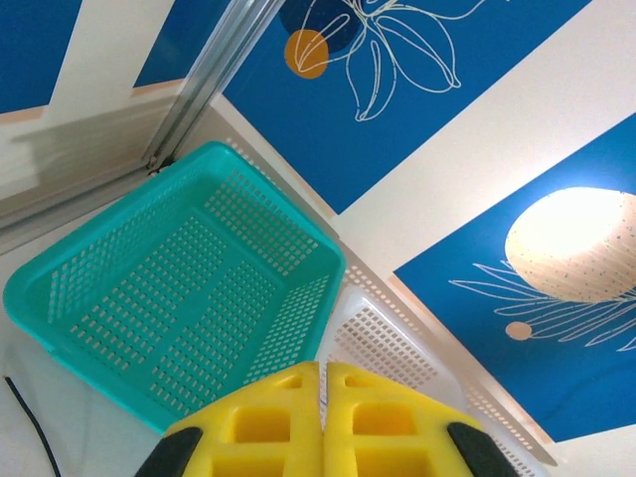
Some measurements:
How far does the camera sit from the surface at (74, 111), in centimeters?
40.0 cm
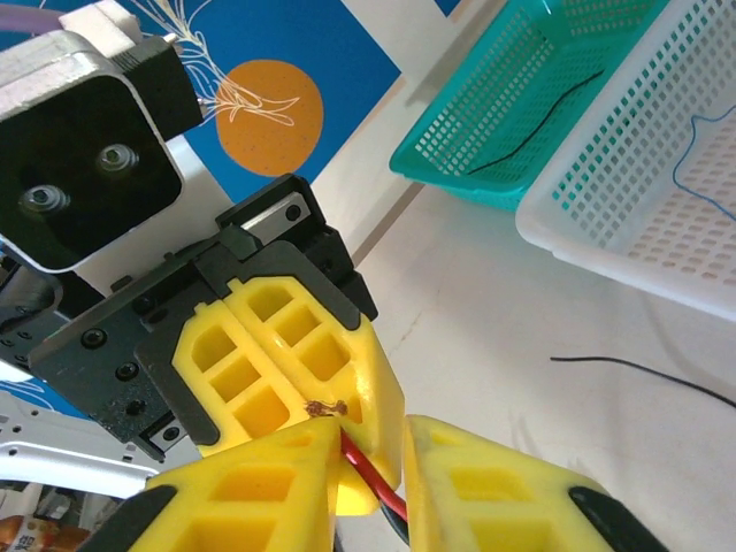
How far does the camera sit from the surface at (676, 216), in centimeters?
39.5 cm
